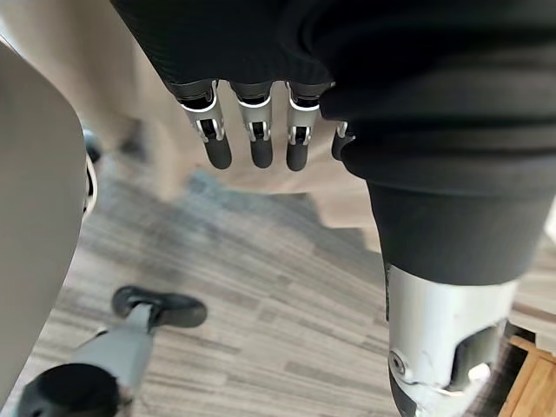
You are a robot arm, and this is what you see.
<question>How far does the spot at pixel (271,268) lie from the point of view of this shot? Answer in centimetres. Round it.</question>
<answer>~65 cm.</answer>
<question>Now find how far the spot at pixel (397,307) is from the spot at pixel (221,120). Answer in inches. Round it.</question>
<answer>~5 in.</answer>
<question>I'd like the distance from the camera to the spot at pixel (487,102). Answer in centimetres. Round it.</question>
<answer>~4 cm.</answer>
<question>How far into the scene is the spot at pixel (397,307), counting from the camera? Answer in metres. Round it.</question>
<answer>~0.07 m.</answer>
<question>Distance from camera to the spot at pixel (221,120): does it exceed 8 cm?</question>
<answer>Yes.</answer>
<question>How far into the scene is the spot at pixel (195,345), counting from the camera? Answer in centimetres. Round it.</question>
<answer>~62 cm.</answer>
